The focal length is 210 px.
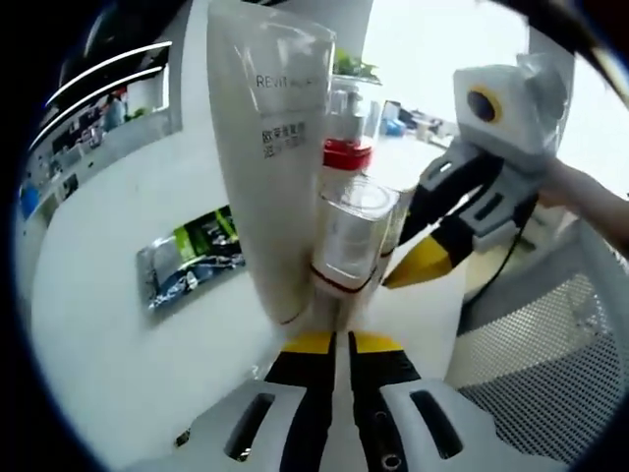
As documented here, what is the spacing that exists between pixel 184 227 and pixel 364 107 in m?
0.249

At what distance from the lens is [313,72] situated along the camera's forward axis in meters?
0.055

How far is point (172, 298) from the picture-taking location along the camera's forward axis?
0.147 meters

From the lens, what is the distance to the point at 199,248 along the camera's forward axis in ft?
0.643

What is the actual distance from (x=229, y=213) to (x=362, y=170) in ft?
0.681

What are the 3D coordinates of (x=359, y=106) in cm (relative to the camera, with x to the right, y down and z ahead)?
(1.2, -6.8, 8.8)

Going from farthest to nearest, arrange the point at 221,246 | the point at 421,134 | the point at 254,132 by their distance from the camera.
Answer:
the point at 421,134
the point at 221,246
the point at 254,132

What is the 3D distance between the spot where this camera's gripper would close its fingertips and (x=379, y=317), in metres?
0.063

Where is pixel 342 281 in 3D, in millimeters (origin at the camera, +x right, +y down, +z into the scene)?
(4, 18, 93)

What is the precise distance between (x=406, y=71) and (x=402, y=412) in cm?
237.7

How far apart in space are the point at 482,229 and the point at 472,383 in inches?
5.10

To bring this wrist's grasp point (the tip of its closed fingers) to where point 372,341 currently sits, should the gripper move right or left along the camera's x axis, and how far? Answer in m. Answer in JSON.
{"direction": "right", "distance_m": 0.021}

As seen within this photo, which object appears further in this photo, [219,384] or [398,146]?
[398,146]

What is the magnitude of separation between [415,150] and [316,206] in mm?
669

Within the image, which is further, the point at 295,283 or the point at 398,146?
the point at 398,146

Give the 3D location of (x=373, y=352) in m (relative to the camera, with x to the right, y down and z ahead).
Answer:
(0.017, 0.048, 0.081)

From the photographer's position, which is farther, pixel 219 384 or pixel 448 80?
pixel 448 80

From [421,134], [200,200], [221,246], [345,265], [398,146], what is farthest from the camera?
[421,134]

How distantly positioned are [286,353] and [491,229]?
0.127 metres

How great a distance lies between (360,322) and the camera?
165mm

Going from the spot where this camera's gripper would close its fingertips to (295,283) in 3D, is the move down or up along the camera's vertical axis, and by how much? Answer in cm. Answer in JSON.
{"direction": "up", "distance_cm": 2.9}

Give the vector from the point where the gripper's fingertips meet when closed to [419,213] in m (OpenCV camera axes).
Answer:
(0.066, -0.072, 0.021)

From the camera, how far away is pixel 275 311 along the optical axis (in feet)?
0.375

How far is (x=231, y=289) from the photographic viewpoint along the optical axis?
171 millimetres

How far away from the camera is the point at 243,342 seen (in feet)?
0.449

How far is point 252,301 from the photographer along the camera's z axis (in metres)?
0.166

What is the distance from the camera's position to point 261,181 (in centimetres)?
6.2
